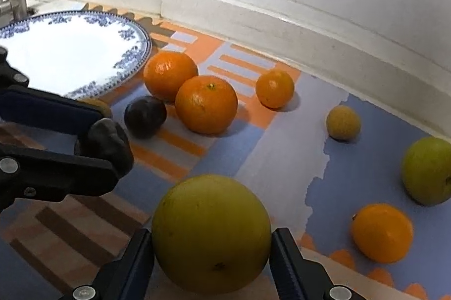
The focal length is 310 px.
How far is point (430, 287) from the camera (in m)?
0.14
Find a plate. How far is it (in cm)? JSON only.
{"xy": [74, 51], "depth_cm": 26.7}
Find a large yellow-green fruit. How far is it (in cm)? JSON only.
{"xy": [211, 234], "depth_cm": 10.2}
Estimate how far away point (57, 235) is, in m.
0.14
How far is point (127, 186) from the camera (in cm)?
16.8
